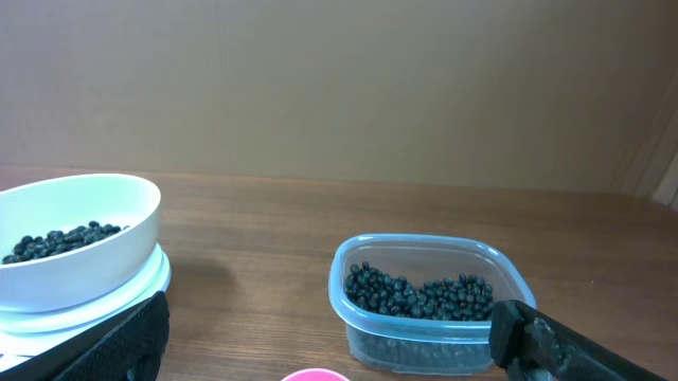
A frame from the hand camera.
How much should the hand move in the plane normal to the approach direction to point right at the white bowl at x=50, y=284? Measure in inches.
Left: 8.4in / down: 3.9in

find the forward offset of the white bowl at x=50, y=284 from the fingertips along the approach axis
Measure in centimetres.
12.9cm

